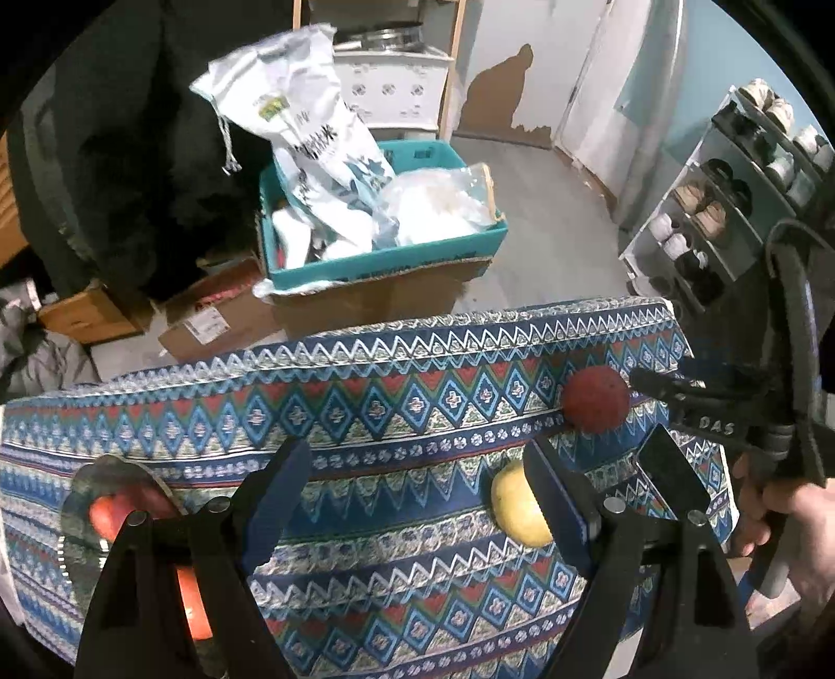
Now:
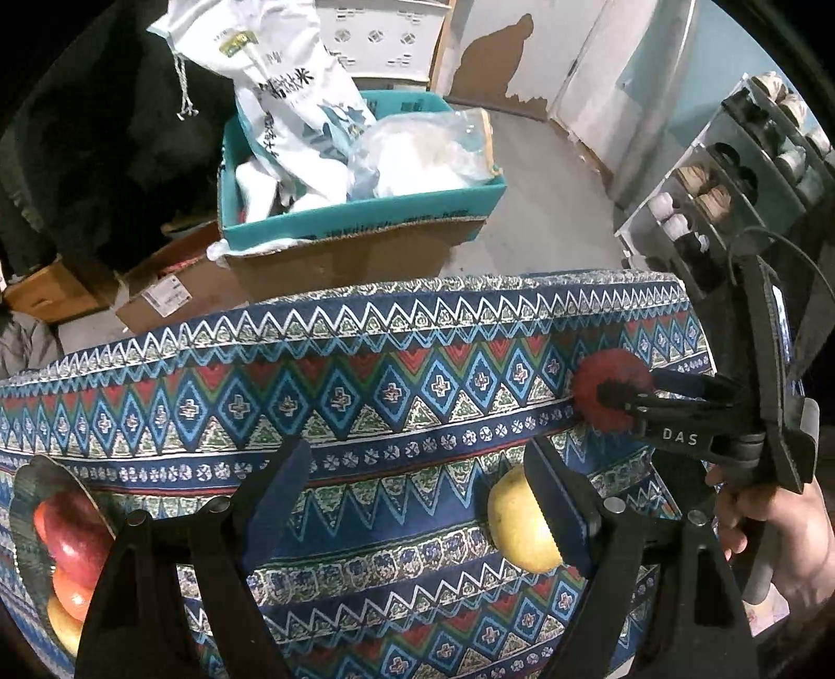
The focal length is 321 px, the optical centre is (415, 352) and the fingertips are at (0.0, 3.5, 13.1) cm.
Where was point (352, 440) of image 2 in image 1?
[385, 440]
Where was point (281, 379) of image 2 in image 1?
[330, 395]
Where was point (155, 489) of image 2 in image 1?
[221, 482]
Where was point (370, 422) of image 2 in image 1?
[399, 427]
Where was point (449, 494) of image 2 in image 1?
[461, 484]
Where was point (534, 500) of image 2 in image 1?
[533, 496]
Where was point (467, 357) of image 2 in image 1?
[474, 377]
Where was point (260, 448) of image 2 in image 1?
[314, 447]
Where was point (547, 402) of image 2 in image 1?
[540, 411]
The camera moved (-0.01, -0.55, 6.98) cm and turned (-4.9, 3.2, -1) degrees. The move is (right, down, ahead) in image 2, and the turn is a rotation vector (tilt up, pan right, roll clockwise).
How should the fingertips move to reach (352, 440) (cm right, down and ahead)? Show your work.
Match in image 1: (385, 440)
Lens distortion: small
Without the rotation = (385, 440) rotated by (4.9, -3.2, 1) degrees = (366, 411)
Shift in y = 411 - 440 = -29 px
Pixels from centre = 411 - 352 = 59 px
Depth = (focal length * move down - pixels from centre * move ahead) / shift = (321 * (-0.55) - 59 * 6.98) / (-29) = (-176.55 - 411.82) / (-29) = -588.37 / (-29) = 20.3 cm
Right of the camera ~ -4.2 cm
Down from the camera ~ 5.8 cm
Offset = (right, down, depth) - fingertips = (-4.2, 5.8, 20.3) - (0.0, 3.5, 13.1) = (-4.2, 2.3, 7.2) cm
Would closing now pinch that exact spot? no
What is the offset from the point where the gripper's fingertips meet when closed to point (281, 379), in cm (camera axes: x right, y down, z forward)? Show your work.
Match in image 1: (330, 395)
Lens distortion: too large to triangulate
Depth ~ 20.2 cm
Right of the camera ~ -9.0 cm
Down from the camera ~ 1.9 cm
Offset = (right, down, depth) - fingertips = (-9.0, 1.9, 20.2) - (0.0, 3.5, 13.1) = (-9.0, -1.6, 7.1) cm
Would closing now pinch that exact spot? no
